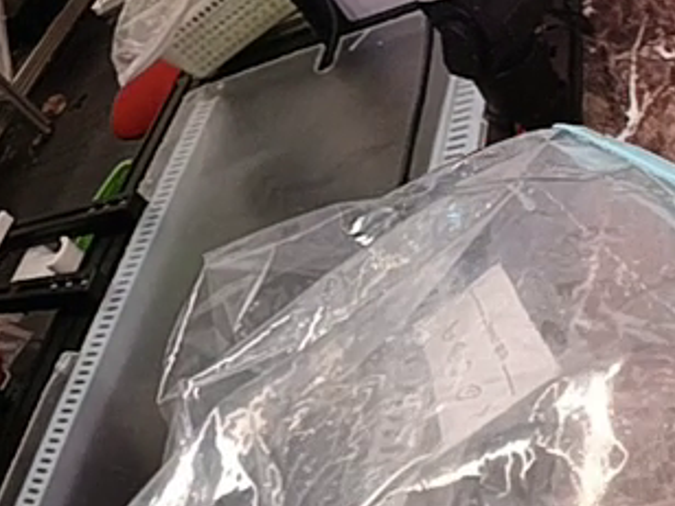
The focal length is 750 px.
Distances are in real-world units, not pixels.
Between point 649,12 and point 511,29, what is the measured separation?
186 mm

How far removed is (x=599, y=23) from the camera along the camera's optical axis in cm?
61.2

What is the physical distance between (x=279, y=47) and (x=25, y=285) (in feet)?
1.40

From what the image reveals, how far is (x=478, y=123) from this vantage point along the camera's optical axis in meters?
0.62

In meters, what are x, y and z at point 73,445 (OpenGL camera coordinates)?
(-0.243, -0.182, -0.654)

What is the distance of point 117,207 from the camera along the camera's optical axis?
83.1 cm

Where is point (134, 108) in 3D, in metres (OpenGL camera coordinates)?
(-0.461, 0.328, -1.645)

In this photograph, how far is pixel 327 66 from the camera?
0.81 m

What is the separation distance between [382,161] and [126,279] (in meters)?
0.31

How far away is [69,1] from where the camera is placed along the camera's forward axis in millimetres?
3637

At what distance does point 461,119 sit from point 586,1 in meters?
0.17

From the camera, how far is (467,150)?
0.61 m

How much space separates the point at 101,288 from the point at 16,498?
24.3 centimetres

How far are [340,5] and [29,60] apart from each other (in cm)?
316.6

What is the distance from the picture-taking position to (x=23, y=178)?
10.092ft

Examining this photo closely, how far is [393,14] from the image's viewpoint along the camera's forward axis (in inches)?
31.50

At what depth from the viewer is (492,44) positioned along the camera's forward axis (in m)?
0.49

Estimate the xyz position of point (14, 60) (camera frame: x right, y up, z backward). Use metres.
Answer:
(-1.644, 0.975, -3.495)
